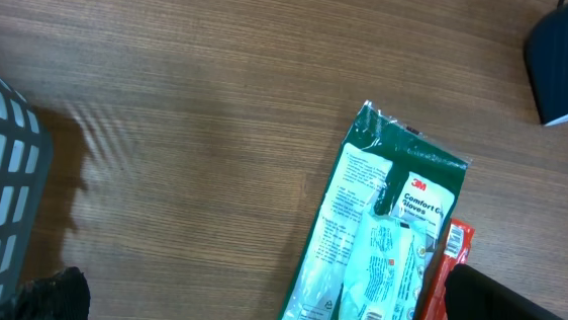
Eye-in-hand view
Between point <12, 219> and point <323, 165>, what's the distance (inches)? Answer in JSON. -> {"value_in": 10.3}
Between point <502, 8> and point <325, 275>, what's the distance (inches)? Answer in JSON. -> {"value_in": 14.5}
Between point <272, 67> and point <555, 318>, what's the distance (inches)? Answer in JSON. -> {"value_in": 12.0}
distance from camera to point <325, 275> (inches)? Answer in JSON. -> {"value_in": 11.7}
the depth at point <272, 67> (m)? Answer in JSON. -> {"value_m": 0.335}
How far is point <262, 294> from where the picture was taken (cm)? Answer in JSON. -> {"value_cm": 30.8}
